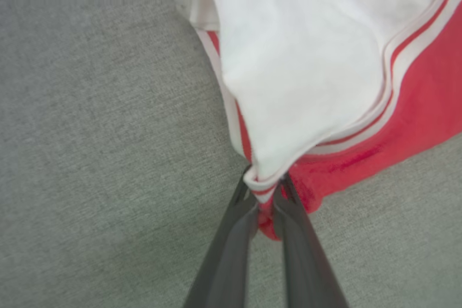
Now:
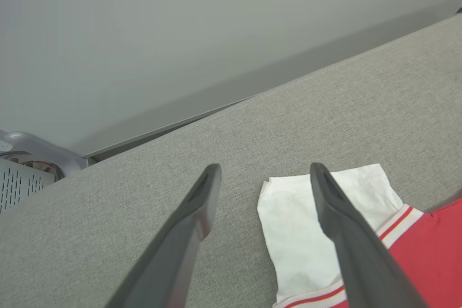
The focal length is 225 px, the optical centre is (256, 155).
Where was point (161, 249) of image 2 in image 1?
on the gripper
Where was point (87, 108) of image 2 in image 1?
out of view
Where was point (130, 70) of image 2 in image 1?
out of view
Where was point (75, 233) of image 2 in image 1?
out of view
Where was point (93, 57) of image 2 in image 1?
out of view
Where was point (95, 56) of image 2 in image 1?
out of view
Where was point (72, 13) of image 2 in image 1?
out of view
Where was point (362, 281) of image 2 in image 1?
on the gripper
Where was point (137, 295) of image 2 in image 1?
on the gripper
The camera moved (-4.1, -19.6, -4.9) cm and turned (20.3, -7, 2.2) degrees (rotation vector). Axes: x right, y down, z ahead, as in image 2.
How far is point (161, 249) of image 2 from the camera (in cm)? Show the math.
In image 1: it moves with the camera, so can't triangulate
Estimated depth ~ 6.5 cm
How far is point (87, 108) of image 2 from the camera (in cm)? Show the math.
In image 1: out of view, so can't triangulate
Estimated depth ~ 41.9 cm
